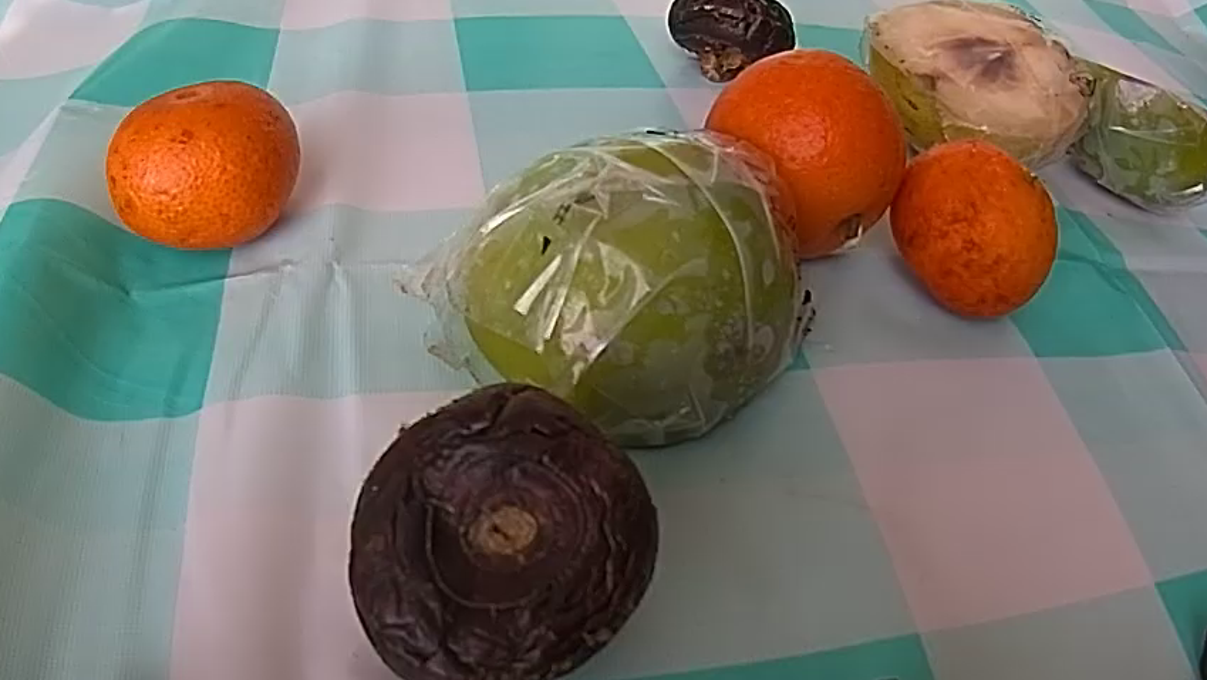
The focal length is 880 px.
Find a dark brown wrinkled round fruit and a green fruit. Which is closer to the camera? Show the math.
Dark brown wrinkled round fruit: pixel (502, 537), depth ≈ 11.0 cm
Green fruit: pixel (629, 279), depth ≈ 13.2 cm
Comparison: 11.0 < 13.2
Closer to the camera: dark brown wrinkled round fruit
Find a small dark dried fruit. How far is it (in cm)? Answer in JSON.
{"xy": [732, 29], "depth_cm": 21.4}
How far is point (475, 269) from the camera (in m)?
0.146
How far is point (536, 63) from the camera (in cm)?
23.9
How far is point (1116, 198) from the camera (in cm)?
20.7
